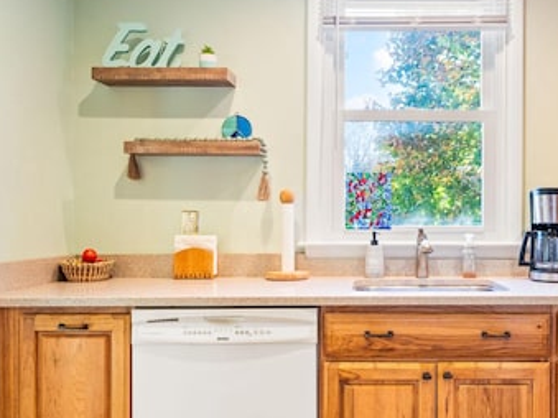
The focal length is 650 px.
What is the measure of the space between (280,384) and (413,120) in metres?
1.34

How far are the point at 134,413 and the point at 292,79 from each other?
4.98 feet

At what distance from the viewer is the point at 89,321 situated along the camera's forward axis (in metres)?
2.31

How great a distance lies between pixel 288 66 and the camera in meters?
2.91

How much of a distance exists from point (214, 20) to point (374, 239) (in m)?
1.19

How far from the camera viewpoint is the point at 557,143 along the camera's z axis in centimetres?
275

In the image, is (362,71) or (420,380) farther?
(362,71)

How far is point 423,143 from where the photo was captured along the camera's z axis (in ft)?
9.51

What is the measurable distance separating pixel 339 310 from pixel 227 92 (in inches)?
47.1

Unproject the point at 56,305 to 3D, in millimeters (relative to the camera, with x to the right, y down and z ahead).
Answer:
(-735, 324, 2301)

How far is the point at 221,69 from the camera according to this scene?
2.78 m

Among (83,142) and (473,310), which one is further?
(83,142)

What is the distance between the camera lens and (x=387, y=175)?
2.92 metres

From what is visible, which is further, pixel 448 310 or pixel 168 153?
pixel 168 153

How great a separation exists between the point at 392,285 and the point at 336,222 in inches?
16.2

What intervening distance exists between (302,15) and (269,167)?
0.68m

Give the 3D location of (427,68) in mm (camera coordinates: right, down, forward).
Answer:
(669, -636, 2892)

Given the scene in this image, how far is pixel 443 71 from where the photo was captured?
2880mm

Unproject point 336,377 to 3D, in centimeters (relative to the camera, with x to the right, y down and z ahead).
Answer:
(20, 58, 221)

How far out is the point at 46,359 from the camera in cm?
232

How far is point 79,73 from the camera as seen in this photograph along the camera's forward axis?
3.03 meters
